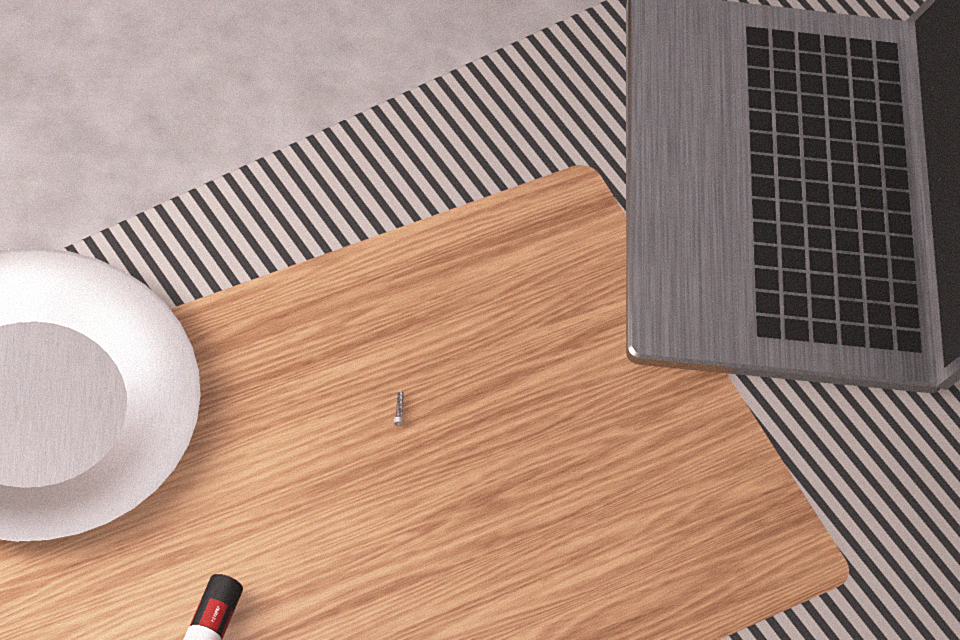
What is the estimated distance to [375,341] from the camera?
1.54m

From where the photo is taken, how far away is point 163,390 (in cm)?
148.2

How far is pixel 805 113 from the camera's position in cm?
166.8

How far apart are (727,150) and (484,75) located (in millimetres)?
178

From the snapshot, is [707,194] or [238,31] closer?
[707,194]

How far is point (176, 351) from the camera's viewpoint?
1492mm

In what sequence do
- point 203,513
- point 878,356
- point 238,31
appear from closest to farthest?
point 203,513 < point 878,356 < point 238,31

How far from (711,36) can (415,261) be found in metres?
0.29

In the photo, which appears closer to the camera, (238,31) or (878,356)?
(878,356)

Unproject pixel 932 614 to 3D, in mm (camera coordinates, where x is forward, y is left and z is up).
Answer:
(1482, -282, -184)

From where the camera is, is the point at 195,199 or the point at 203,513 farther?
the point at 195,199

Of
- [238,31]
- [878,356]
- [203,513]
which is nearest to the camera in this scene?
[203,513]

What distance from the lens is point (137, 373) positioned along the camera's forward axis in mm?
1492

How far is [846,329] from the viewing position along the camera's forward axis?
1.57 m

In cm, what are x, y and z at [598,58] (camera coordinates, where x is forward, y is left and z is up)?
(168.7, -8.4, 18.6)

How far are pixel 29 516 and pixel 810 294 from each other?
0.53 m

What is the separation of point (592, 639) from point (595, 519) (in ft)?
0.27

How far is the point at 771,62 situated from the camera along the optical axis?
1.69 meters

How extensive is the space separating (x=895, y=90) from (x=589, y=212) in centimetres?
25.1

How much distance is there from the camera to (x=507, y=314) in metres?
1.56

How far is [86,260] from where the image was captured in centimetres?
151.6

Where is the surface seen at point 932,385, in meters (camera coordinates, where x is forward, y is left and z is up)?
(1.561, -0.297, -0.043)

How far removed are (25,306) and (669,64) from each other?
0.49 meters
